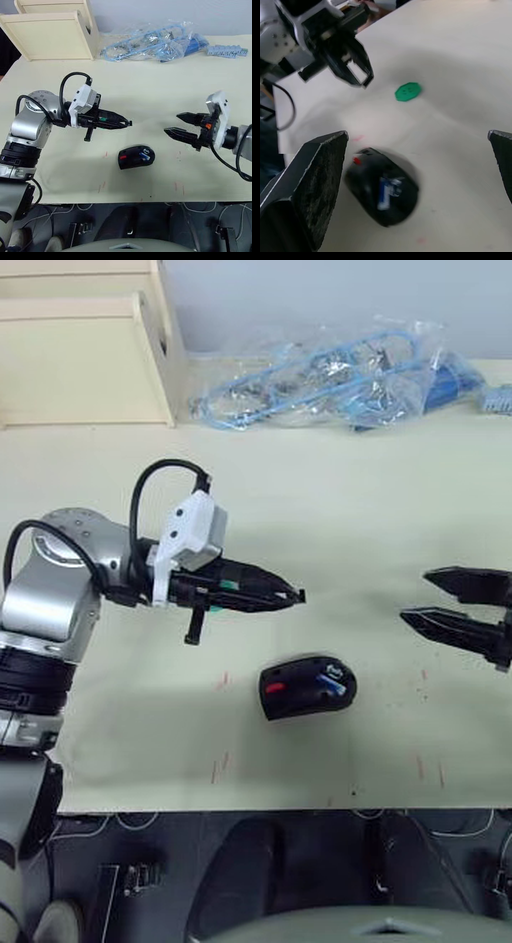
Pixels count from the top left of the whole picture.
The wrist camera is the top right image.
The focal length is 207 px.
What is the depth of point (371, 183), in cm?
22.4
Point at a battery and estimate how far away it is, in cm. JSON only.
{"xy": [386, 191], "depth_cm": 21.4}
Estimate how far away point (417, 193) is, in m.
0.22
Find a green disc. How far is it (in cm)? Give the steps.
Pixel: (408, 92)
Edge pixels: (395, 97), (420, 85)
Span in pixels = √((420 − 395)² + (97 − 85)²) = 28 px
Physical span ≈ 4.7 cm
Depth = focal length × physical span / span in pixels = 207 × 4.7 / 28 = 34.7 cm
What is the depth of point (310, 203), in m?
0.06
